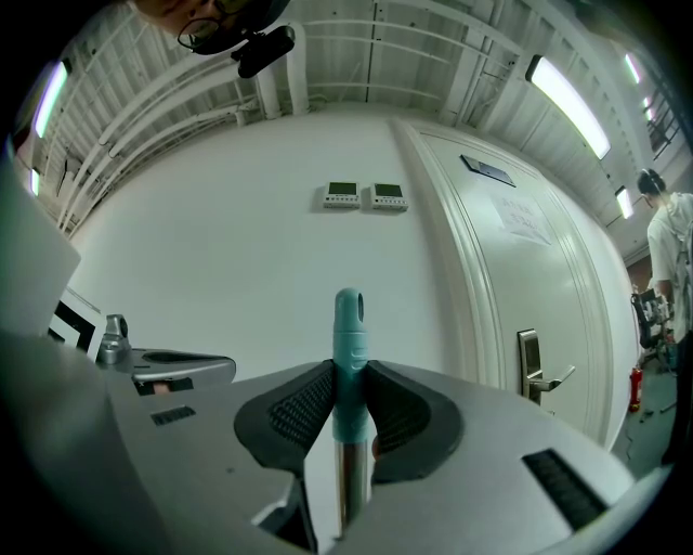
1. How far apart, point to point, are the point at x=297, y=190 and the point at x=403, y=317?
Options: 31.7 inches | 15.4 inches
15.4 inches
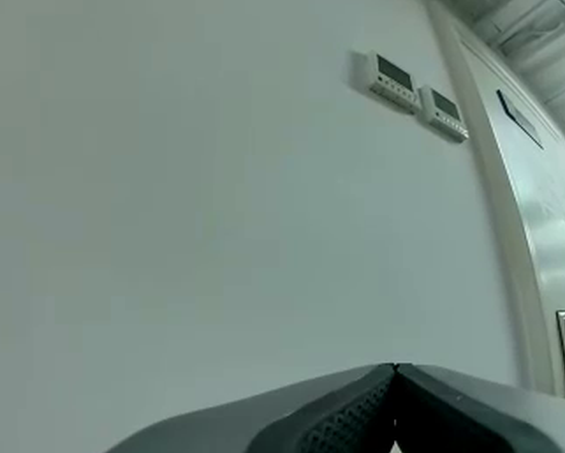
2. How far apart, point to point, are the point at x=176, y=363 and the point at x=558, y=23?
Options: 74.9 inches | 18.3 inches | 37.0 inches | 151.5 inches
74.9 inches
